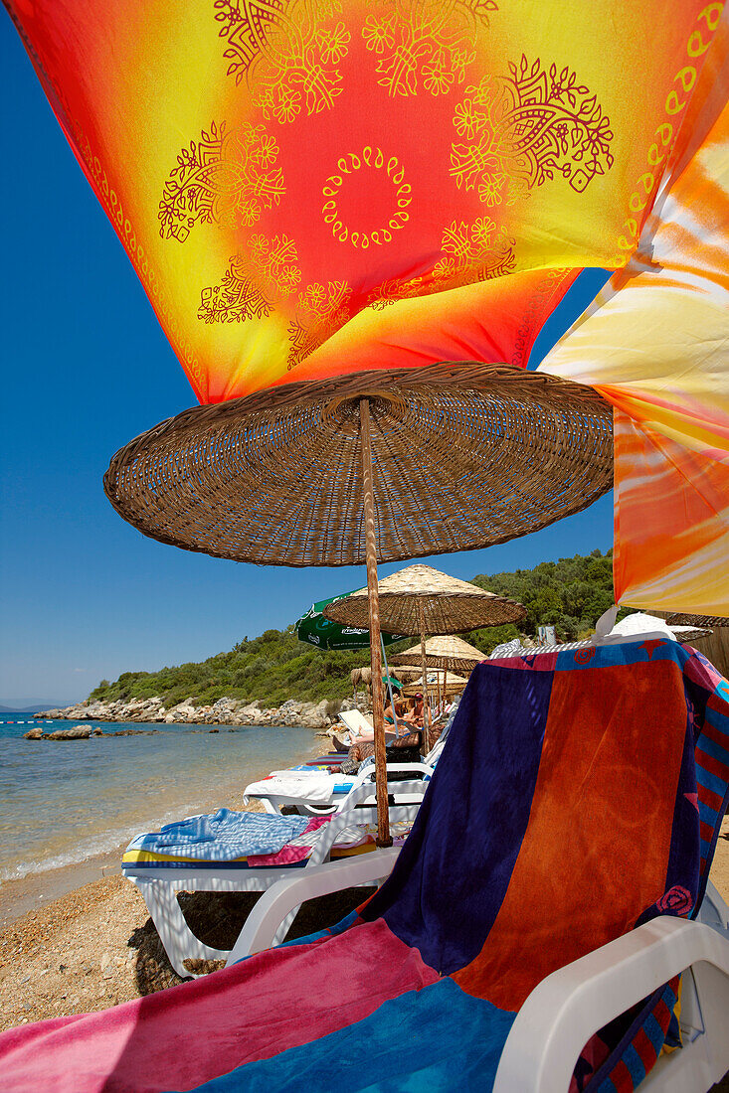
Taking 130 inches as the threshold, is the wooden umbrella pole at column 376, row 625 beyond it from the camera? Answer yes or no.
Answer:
No.
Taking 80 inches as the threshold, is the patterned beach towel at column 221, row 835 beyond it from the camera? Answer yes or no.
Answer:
Yes.
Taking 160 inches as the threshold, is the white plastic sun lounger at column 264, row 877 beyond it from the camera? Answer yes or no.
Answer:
No.
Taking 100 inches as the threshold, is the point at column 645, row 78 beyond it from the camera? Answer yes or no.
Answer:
No.
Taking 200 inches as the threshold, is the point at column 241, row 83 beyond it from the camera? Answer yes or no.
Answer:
No.
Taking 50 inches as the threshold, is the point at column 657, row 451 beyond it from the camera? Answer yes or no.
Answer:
Yes.
